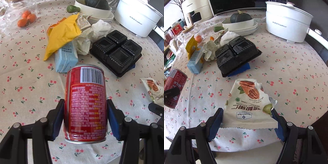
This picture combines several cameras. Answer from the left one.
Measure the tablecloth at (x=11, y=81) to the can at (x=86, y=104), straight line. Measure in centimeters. Roughly 18.7cm in a straight line.
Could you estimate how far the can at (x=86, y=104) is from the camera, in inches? Around 3.5in.
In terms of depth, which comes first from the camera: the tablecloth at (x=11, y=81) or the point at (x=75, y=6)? The tablecloth at (x=11, y=81) is closest.
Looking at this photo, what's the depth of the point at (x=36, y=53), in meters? Roughly 0.219m.
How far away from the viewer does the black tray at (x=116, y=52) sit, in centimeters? It's 20.6cm away.
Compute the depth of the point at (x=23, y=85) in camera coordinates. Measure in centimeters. Approximately 17.9cm.
